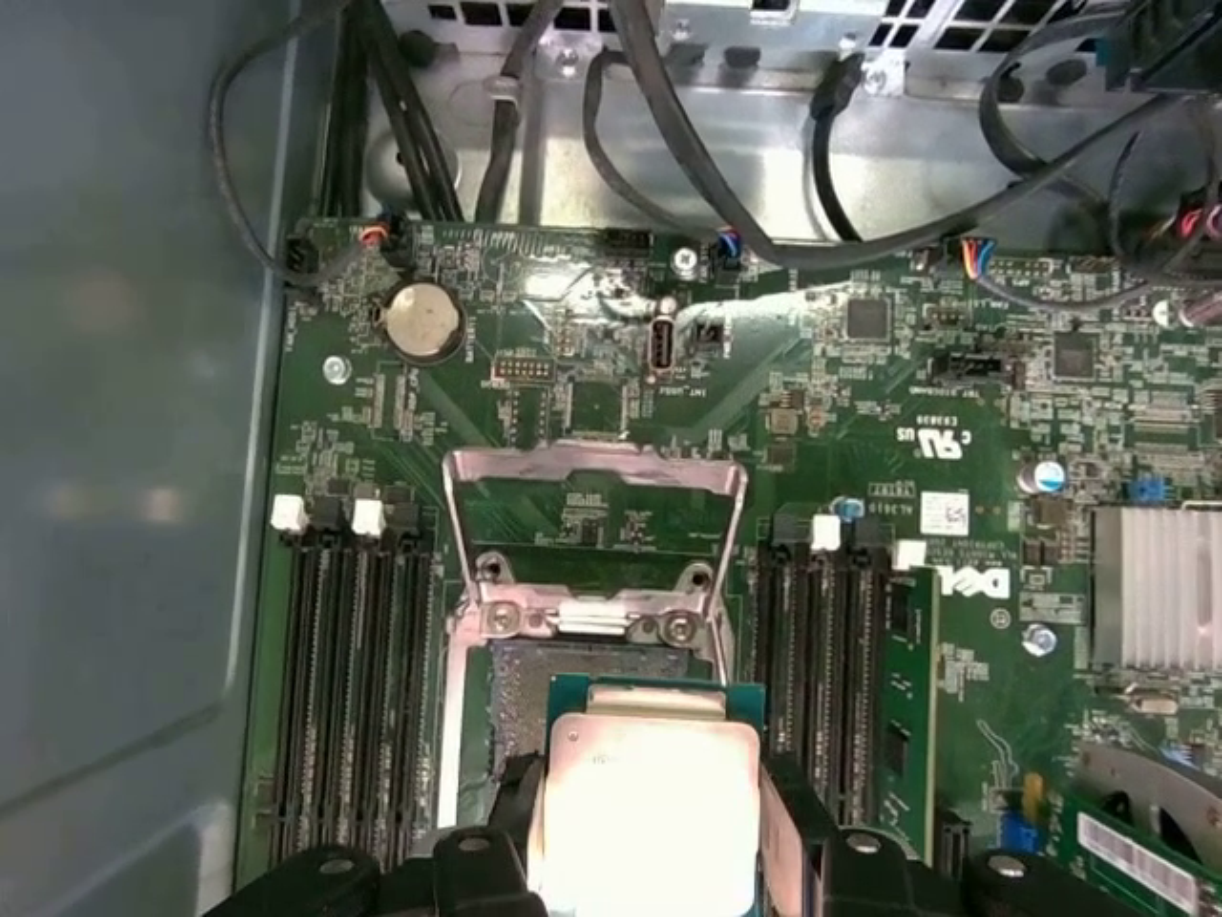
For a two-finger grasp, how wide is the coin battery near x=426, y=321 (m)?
0.022 meters
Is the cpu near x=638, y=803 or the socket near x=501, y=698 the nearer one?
the cpu
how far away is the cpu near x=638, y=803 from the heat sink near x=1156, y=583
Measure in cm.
14.9 centimeters
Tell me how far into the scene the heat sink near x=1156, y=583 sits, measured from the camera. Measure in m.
0.195 meters
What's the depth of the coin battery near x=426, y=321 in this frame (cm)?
20.4 centimeters
